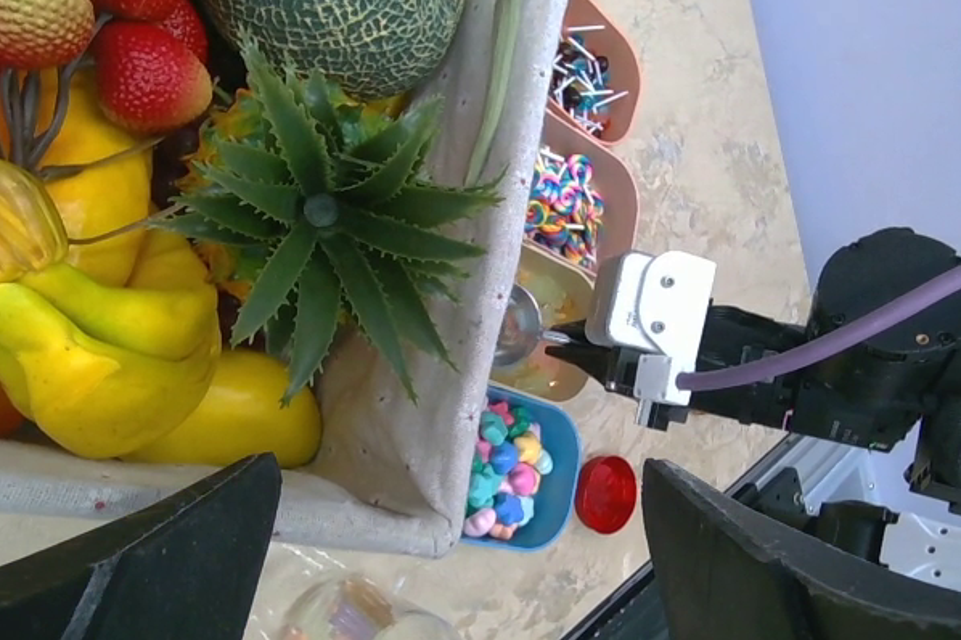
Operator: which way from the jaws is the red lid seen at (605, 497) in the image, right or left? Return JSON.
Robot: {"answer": "right"}
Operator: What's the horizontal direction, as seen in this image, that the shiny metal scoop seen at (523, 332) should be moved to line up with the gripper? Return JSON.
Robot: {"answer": "left"}
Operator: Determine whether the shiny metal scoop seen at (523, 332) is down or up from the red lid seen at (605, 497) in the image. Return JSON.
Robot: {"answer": "up"}
